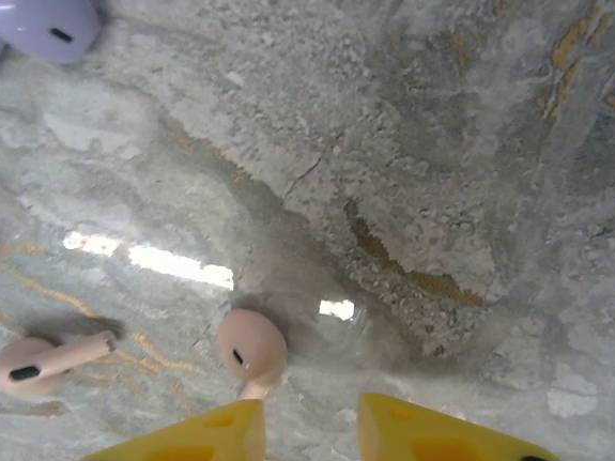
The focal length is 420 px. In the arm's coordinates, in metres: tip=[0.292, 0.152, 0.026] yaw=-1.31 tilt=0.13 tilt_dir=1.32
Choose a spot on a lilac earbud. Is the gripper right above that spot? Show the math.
Lilac earbud: pixel (54, 31)
Going straight down, the gripper lands at: (317, 375)
Offset right in the image ≈ -0.043 m
Offset up in the image ≈ 0.078 m
Image right, in the arm's axes = (cos(yaw), sin(yaw)) = (cos(-1.31), sin(-1.31)) = (0.258, -0.966)
Image up, in the arm's axes = (-sin(yaw), cos(yaw)) = (0.966, 0.258)
Move = offset right * image right + offset up * image up = -0.043 * (0.258, -0.966) + 0.078 * (0.966, 0.258) = (0.064, 0.062) m
Target = tip + move = (0.292, 0.152) + (0.064, 0.062) = (0.356, 0.214) m
Length of the move = sqrt(0.064^2 + 0.062^2) = 0.089 m
Lined up (within 0.02 m)? 0.089 >= 0.02, so no
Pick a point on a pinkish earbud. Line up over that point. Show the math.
Pinkish earbud: pixel (30, 366)
Going straight down, the gripper lands at: (317, 375)
Offset right in the image ≈ -0.067 m
Offset up in the image ≈ 0.008 m
Image right, in the arm's axes = (cos(yaw), sin(yaw)) = (cos(-1.31), sin(-1.31)) = (0.258, -0.966)
Image up, in the arm's axes = (-sin(yaw), cos(yaw)) = (0.966, 0.258)
Move = offset right * image right + offset up * image up = -0.067 * (0.258, -0.966) + 0.008 * (0.966, 0.258) = (-0.010, 0.067) m
Target = tip + move = (0.292, 0.152) + (-0.010, 0.067) = (0.282, 0.219) m
Length of the move = sqrt((-0.010)^2 + 0.067^2) = 0.068 m
Lined up to begin with (within 0.02 m)? 0.068 >= 0.02, so no
